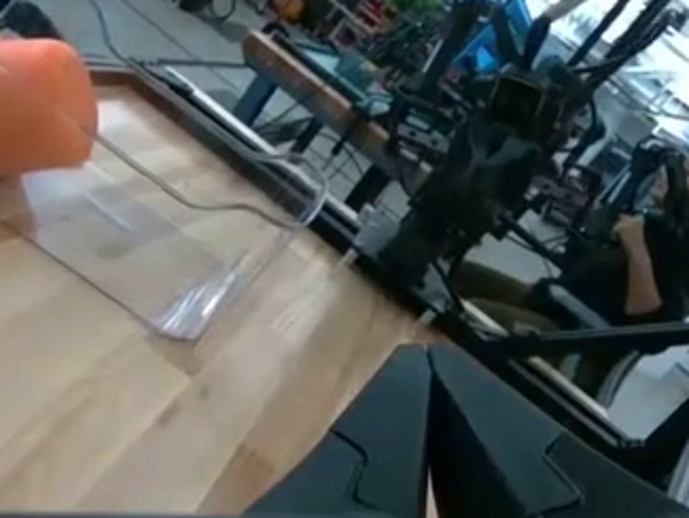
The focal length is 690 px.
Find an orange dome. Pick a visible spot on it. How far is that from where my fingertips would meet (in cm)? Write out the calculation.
Where the fingertips would meet: at (432, 378), depth ≈ 11.0 cm
Orange dome: at (18, 81), depth ≈ 39.4 cm
Ahead = object depth - fingertip depth = 39.4 - 11.0 = 28.4 cm
Right of the fingertips ≈ -21.3 cm
Down from the fingertips ≈ -12.1 cm
Distance = √(ahead² + right² + down²) = √(28.4² + (-21.3)² + (-12.1)²) = 37.5 cm
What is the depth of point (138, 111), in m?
0.714
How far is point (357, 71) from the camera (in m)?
2.140
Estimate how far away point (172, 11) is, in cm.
518.9
